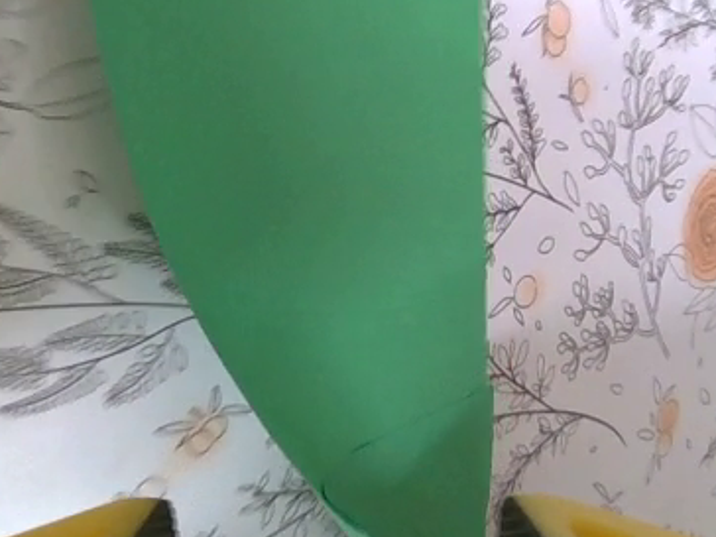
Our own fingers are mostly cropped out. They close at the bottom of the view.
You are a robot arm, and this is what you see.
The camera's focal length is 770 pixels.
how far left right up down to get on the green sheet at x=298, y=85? 7 mm left; 36 mm up
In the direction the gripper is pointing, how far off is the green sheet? 75 mm
